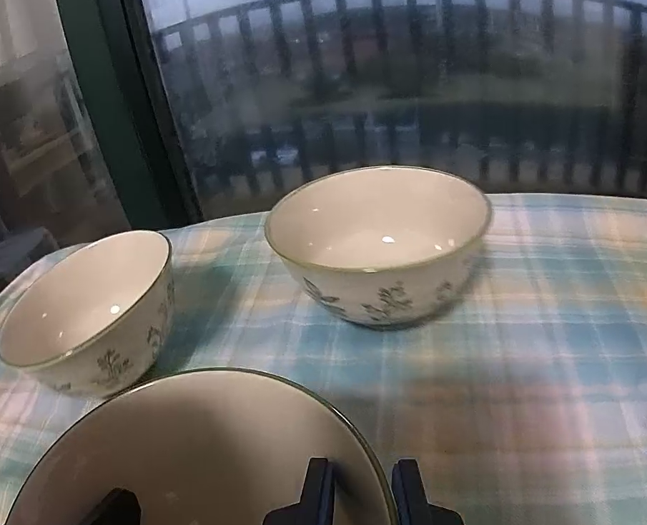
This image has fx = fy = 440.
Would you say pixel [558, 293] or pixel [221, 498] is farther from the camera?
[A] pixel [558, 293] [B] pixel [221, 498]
A
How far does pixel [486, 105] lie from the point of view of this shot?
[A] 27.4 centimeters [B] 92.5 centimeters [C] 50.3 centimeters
C
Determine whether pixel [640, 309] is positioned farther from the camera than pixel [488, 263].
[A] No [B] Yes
A
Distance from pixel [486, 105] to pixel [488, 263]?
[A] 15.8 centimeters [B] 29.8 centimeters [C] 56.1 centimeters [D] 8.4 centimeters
B
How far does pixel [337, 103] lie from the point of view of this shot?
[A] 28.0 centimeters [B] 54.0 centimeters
B
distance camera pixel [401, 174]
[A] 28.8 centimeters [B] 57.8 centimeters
A
